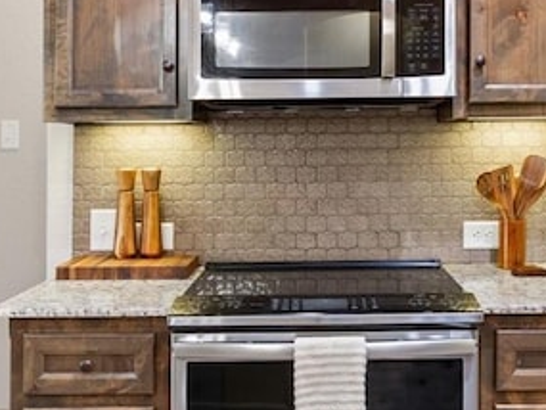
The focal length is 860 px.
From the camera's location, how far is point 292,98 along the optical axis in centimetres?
235

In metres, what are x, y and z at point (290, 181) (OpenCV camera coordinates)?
(0.06, -0.08, 2.76)

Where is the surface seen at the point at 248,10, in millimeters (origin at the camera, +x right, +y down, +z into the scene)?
(-62, -521, 2358)

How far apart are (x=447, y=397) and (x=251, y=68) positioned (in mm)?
1010

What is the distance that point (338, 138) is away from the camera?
2.75m

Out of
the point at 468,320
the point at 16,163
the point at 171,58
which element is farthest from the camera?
the point at 16,163

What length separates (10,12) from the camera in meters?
4.13

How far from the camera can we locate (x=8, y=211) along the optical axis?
4151 mm

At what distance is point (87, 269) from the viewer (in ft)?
8.36

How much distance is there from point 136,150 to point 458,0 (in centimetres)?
111

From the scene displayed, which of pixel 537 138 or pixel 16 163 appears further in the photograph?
pixel 16 163

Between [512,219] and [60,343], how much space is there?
1.30 meters

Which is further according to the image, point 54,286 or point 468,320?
point 54,286

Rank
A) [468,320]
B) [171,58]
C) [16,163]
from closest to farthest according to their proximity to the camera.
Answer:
[468,320] < [171,58] < [16,163]

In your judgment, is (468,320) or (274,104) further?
(274,104)

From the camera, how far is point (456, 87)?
2.33 metres

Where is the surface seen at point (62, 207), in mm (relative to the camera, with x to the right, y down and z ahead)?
(-640, 10, 2798)

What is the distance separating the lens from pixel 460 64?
2.33 meters

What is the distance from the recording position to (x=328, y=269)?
106 inches

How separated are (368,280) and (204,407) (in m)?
0.64

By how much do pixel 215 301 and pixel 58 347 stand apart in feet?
1.23

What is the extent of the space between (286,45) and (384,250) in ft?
2.47

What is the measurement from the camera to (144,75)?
2.46 metres
